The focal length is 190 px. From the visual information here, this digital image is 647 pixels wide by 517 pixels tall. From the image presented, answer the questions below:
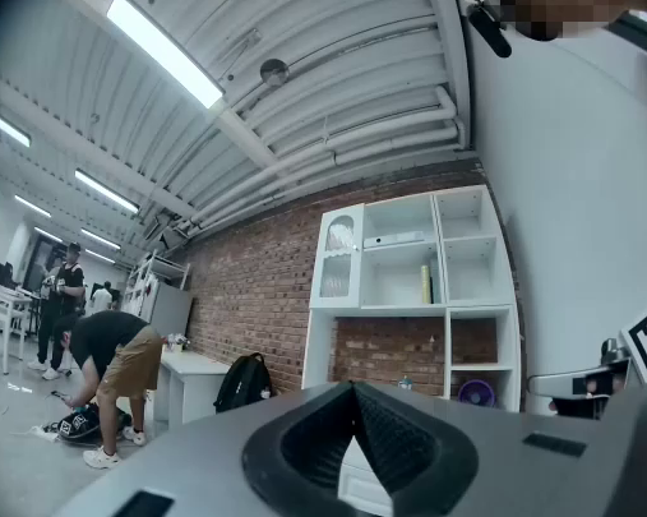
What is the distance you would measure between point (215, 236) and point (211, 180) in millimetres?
919

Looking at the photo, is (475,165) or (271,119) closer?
(475,165)

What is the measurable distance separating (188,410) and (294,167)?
91.94 inches

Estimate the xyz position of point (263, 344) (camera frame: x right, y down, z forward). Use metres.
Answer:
(-0.544, 0.740, 1.587)

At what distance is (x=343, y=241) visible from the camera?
115.2 centimetres

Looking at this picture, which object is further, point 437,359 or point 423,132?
point 423,132

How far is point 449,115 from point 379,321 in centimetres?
151.7

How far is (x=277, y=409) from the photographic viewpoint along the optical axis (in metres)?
0.072

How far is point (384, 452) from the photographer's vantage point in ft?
0.201

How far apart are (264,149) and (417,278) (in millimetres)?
2012

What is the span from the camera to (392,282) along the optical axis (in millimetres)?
1134

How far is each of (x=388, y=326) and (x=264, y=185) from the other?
80.84 inches

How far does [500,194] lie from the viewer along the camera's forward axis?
1007 millimetres

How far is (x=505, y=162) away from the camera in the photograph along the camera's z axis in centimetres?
84.8

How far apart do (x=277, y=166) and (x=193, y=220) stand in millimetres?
1897

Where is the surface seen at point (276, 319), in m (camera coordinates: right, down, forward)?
(-0.418, 0.523, 1.616)

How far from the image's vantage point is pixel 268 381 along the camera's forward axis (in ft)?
3.940

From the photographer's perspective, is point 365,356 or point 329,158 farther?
point 329,158

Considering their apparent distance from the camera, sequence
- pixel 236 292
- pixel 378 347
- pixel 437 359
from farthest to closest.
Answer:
pixel 236 292, pixel 378 347, pixel 437 359

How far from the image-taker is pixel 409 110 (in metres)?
1.401

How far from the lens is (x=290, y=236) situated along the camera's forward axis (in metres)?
1.978

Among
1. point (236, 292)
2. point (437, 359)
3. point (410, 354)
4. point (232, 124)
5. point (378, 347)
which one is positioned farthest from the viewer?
point (236, 292)

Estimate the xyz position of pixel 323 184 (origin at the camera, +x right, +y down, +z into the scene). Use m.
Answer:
(-0.010, -0.784, 2.020)
